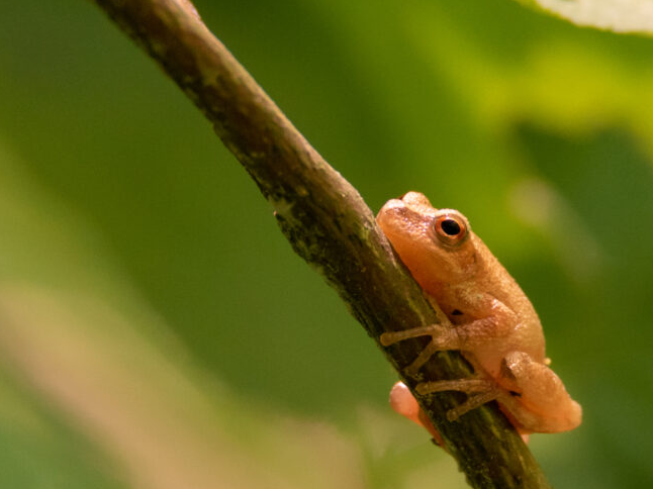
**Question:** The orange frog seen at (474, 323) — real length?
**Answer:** 2.5 centimetres.

